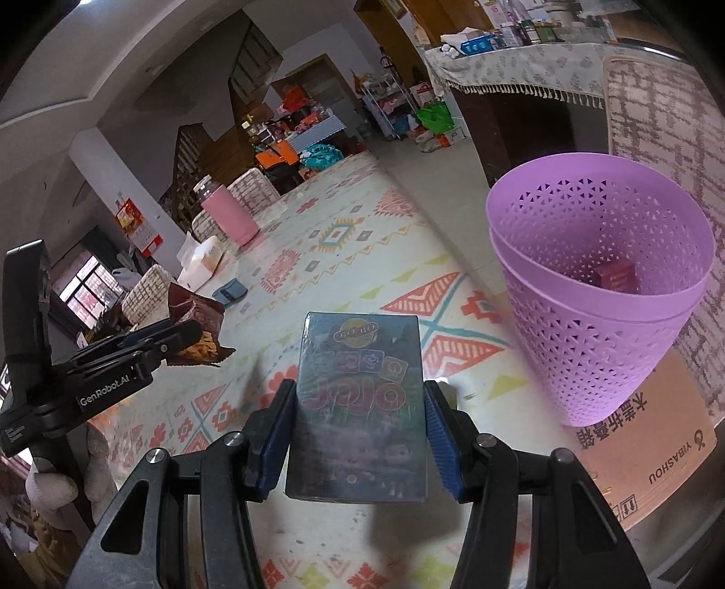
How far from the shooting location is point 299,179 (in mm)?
2557

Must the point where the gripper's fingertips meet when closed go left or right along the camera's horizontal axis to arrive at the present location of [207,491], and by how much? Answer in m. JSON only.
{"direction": "left", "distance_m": 0.038}

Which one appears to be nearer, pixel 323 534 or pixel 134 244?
pixel 323 534

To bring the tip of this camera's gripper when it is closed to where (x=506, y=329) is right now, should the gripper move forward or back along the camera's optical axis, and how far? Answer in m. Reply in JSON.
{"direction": "forward", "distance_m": 0.023}

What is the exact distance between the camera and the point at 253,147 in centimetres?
253.5

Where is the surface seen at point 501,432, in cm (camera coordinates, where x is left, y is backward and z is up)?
(-7.1, -11.5, -5.8)

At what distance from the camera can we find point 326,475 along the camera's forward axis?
9.1cm

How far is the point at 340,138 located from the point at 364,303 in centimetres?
307.0

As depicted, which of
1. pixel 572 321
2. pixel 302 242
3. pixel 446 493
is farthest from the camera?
pixel 302 242

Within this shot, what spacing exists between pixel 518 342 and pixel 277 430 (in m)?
0.136

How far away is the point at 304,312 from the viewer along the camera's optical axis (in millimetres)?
272

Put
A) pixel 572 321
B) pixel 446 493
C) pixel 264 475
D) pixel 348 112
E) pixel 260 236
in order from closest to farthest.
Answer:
1. pixel 264 475
2. pixel 446 493
3. pixel 572 321
4. pixel 260 236
5. pixel 348 112

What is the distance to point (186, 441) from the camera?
24.1 cm

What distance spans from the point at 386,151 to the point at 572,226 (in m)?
3.720

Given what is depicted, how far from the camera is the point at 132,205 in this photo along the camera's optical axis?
208.0cm

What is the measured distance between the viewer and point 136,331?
0.575 ft

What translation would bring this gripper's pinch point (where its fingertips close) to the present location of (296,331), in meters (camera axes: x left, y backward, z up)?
(0.059, -0.130, 0.019)

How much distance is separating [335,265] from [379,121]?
4.020m

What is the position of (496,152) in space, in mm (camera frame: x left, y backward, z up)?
(-758, -1200, 876)

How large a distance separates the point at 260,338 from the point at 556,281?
0.273m

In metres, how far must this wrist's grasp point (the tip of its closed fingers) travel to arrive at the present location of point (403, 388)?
0.027

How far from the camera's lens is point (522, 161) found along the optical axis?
1.118 metres

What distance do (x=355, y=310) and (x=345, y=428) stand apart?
0.140 m

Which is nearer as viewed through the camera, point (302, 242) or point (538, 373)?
point (538, 373)

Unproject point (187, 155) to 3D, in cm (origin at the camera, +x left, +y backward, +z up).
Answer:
(281.5, -341.6, 260.1)

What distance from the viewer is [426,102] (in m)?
2.582

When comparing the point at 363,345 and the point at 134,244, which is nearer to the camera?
the point at 363,345
